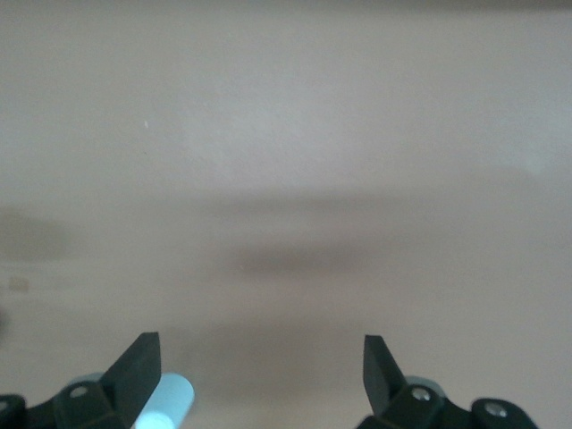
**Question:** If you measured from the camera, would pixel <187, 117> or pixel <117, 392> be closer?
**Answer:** pixel <117, 392>

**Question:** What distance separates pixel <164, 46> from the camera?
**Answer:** roughly 19.4 in

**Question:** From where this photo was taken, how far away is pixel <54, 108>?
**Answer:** roughly 19.7 in

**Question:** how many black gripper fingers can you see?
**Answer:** There are two black gripper fingers.

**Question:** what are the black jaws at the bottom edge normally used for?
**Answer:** gripping and picking up objects

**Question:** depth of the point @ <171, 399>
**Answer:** roughly 20.6 in

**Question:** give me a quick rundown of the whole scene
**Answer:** The camera looks at a mostly bare, pale grayish-beige surface with soft shadows and a faint glare. Two black gripper fingers come in from the bottom edge. A light blue rounded object is partly visible beside the left finger, cut off by the bottom of the frame.

